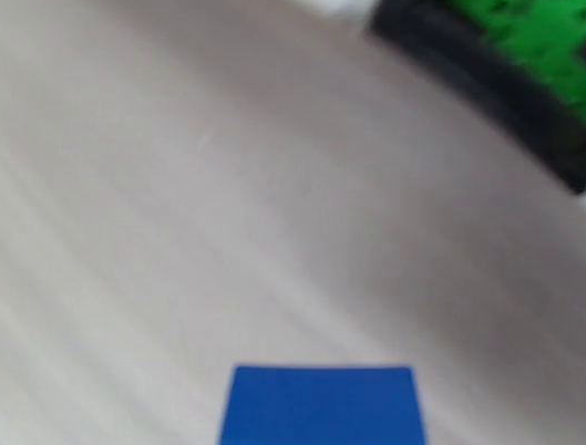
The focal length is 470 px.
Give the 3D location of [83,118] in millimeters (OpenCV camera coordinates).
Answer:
(-114, -57, 228)

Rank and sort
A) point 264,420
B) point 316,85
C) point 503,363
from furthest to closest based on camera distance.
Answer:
1. point 316,85
2. point 503,363
3. point 264,420

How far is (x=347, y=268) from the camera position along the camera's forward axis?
20.3cm

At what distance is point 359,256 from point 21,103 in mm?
215

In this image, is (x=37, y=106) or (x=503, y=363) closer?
(x=503, y=363)

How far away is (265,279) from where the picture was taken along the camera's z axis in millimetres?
206

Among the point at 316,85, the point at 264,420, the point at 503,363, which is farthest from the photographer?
the point at 316,85

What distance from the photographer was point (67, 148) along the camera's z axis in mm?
227

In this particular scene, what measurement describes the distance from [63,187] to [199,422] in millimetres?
138

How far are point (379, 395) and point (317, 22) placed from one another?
0.202m

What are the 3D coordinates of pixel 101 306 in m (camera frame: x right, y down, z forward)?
(-0.095, 0.040, 0.212)

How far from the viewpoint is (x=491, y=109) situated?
0.176m

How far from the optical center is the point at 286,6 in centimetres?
22.7

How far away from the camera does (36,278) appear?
0.218 meters

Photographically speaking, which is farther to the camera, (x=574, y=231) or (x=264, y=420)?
(x=574, y=231)

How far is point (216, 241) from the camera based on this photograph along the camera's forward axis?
0.210 m

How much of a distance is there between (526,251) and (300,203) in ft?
0.353

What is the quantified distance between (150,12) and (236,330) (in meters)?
0.179

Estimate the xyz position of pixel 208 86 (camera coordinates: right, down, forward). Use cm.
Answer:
(-4.3, -6.8, 22.3)

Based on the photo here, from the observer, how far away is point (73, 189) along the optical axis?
222 mm

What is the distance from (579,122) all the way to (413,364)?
12.7 centimetres

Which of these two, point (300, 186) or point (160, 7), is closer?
point (300, 186)

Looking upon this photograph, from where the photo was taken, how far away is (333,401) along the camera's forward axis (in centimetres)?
6.7
